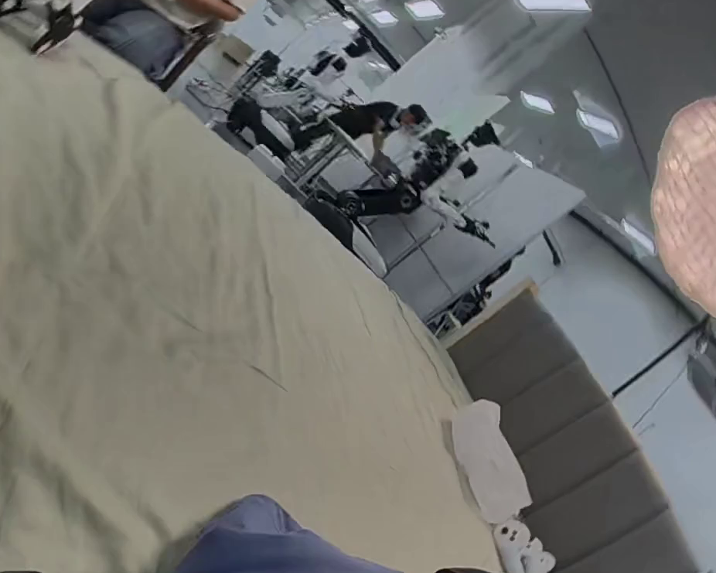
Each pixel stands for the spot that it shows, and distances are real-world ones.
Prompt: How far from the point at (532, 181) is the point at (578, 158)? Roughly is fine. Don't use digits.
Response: Seventeen feet

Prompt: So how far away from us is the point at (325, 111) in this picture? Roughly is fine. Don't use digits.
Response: Fourteen feet

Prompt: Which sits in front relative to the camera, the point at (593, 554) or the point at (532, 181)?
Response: The point at (593, 554)

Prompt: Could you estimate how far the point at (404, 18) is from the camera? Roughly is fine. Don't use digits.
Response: Twenty-two feet

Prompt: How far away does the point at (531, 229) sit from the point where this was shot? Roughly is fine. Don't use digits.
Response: Ten feet

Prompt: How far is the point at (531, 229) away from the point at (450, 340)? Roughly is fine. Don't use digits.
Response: Six feet

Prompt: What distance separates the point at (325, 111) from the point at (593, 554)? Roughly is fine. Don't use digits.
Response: Fourteen feet

